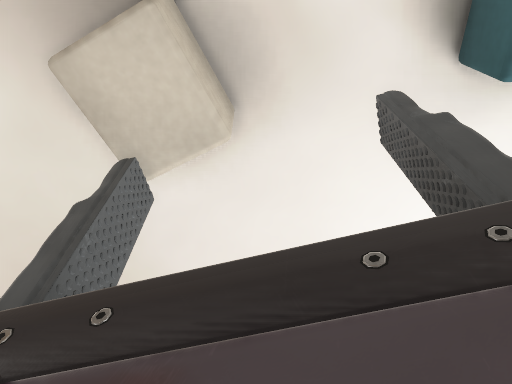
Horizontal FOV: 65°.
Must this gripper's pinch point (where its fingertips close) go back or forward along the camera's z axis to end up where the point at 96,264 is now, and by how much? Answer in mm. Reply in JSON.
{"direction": "back", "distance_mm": 53}

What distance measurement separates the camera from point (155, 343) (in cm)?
6.4

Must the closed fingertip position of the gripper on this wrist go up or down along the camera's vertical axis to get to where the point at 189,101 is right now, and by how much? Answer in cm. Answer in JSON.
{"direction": "up", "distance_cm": 2.5}

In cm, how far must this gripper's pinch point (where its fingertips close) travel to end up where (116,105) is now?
7.3

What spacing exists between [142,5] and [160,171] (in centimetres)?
8.0

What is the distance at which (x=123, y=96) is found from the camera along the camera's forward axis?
19.2 centimetres

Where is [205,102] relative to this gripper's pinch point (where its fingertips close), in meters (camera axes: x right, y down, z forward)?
(-0.025, -0.024, 0.009)

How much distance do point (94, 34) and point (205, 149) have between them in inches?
2.85

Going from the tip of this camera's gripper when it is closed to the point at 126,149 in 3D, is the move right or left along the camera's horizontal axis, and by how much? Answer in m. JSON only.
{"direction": "left", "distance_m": 0.068}

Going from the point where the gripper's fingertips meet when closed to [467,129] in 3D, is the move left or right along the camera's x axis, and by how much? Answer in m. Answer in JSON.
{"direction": "right", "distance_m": 0.064}

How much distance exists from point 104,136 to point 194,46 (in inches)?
2.63

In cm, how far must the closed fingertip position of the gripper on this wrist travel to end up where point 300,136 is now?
7.8

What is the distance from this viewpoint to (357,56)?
232 millimetres

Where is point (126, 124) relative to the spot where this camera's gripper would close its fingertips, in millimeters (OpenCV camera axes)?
(-65, -14, 14)

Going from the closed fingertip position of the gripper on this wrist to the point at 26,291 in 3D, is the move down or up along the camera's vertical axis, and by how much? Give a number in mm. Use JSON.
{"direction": "down", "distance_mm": 46}

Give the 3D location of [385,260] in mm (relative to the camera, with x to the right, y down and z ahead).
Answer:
(22, 11, 67)

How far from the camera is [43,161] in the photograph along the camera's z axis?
26.3 centimetres

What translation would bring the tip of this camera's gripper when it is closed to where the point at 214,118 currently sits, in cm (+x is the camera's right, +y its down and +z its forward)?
(-2.1, -1.7, 1.3)

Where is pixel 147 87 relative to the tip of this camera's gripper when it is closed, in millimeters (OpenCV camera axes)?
(-53, -30, 5)

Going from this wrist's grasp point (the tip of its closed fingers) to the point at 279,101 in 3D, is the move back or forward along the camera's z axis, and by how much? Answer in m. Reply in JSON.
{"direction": "forward", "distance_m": 0.060}
